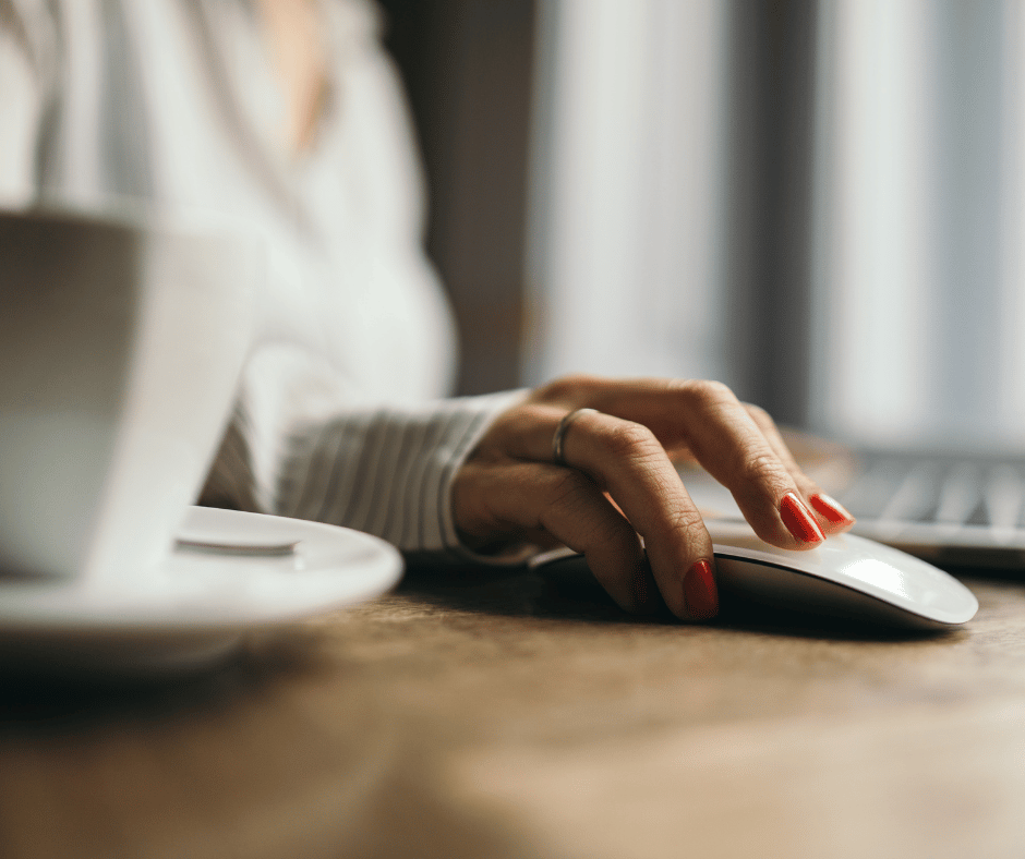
Range to the white computer mouse?
Answer:
I'd estimate 9.9 in.
I need the length of the white computer mouse.
Answer:
4.1 in or so.
